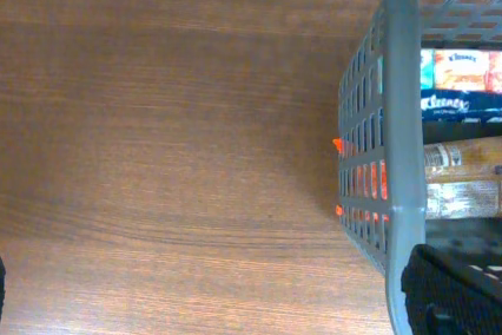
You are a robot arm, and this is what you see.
<question>how far forward must the claw go to be level with the long wrapped package at [477, 156]
I need it in cm.</question>
<answer>26.9 centimeters</answer>
<question>How far across, left or right, is the long wrapped package at [477, 156] from the jaws (cm)?</question>
<answer>26.6 centimeters right</answer>
